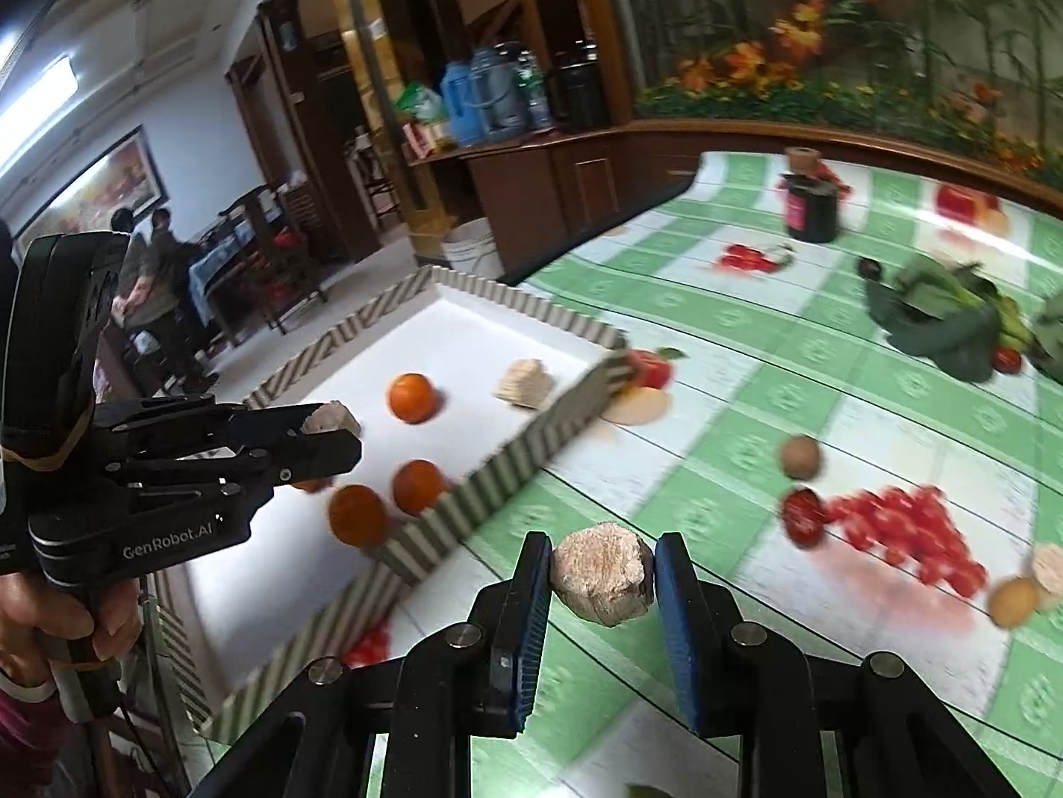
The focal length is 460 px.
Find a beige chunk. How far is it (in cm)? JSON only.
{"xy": [601, 569], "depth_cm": 10.9}
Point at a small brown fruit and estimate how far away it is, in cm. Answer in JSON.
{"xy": [800, 451], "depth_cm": 20.2}
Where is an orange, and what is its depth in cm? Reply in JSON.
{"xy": [419, 481], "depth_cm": 22.5}
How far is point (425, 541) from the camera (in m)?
0.200
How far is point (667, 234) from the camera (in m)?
0.445
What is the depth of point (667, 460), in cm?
23.8
